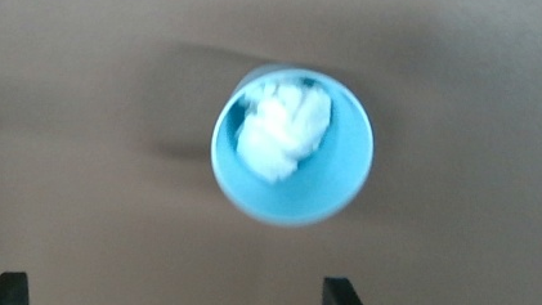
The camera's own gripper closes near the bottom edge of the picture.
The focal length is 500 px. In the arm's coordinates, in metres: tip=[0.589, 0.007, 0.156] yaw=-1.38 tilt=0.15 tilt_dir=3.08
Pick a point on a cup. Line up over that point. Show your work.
Cup: at (330, 176)
Where the gripper would land: (201, 150)
Gap right in the picture ≈ 0.073 m
Gap up in the picture ≈ 0.000 m
Picture right, in the arm's axes = (cos(yaw), sin(yaw)) = (cos(-1.38), sin(-1.38)) = (0.190, -0.982)
Picture up, in the arm's axes = (-sin(yaw), cos(yaw)) = (0.982, 0.190)
Move = gap right × picture right + gap up × picture up = 0.073 × (0.190, -0.982) + 0.000 × (0.982, 0.190) = (0.014, -0.072) m
New position = tip + move = (0.589, 0.007) + (0.014, -0.072) = (0.603, -0.065) m
Length of the move = √(0.014² + (-0.072)²) = 0.073 m
Lined up before the move (within 0.02 m)? 0.073 ≥ 0.02, so no
